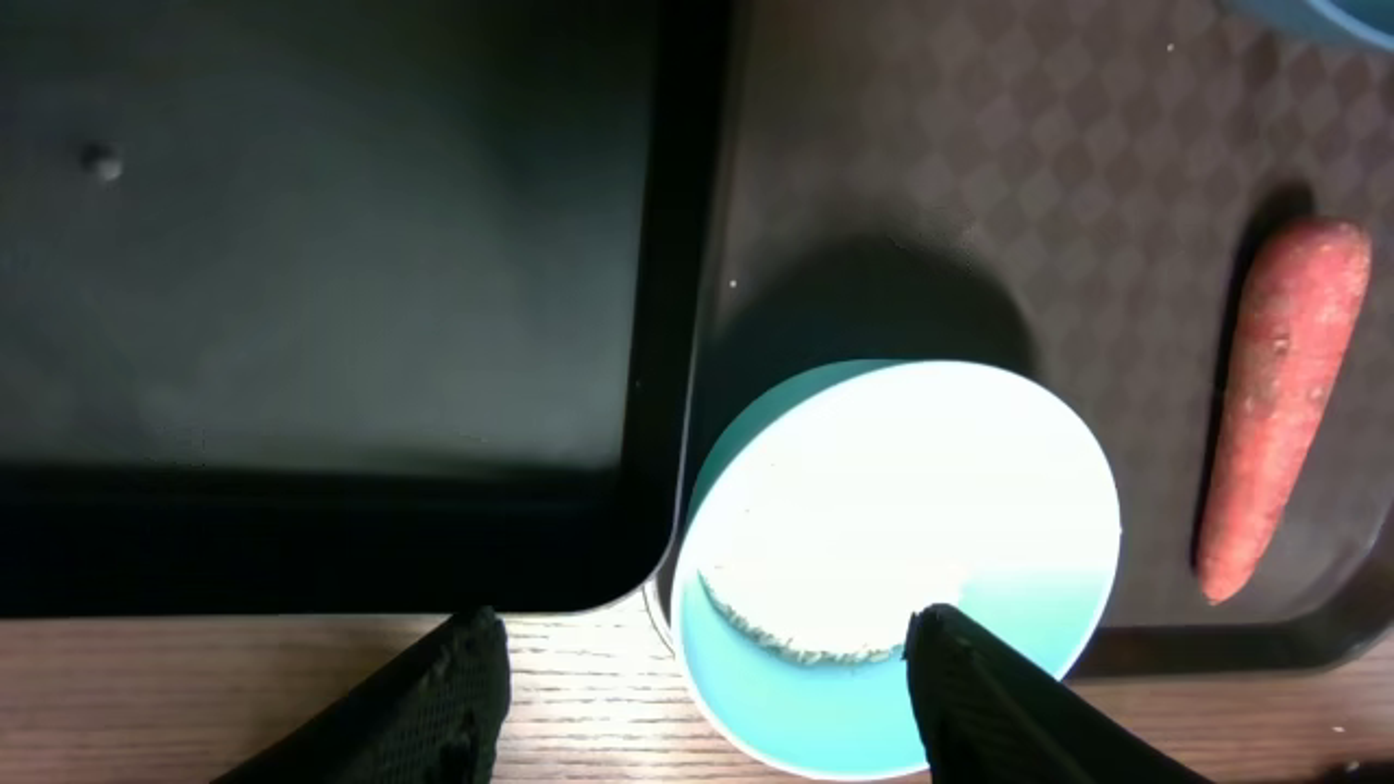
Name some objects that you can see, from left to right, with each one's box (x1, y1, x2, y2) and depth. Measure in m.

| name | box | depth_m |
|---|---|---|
| black tray | [0, 0, 730, 616] | 0.178 |
| black tray | [690, 0, 1394, 677] | 0.206 |
| orange carrot | [1198, 218, 1370, 603] | 0.203 |

